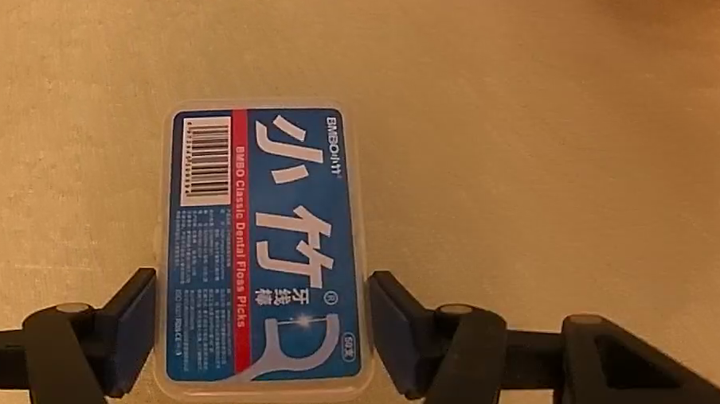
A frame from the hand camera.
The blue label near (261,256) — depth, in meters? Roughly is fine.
0.13 meters
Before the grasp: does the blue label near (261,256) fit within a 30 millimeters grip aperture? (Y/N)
N
